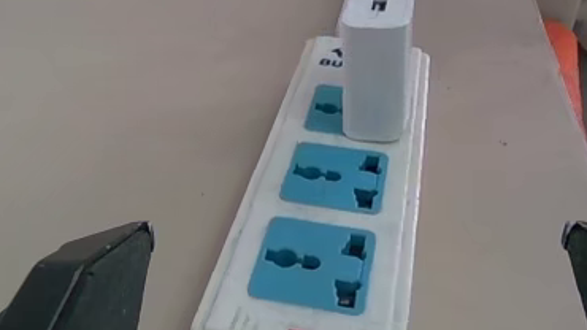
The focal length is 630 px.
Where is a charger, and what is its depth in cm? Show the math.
Position in the image: (378, 56)
Endpoints: (345, 61), (406, 61)
Apparent span = 406 - 345 = 61 px
True span ~ 2.0 cm
Distance = focal length * true span / apparent span = 630 * 2.0 / 61 = 20.7 cm
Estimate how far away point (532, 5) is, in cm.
39.4
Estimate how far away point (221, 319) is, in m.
0.17
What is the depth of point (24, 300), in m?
0.07
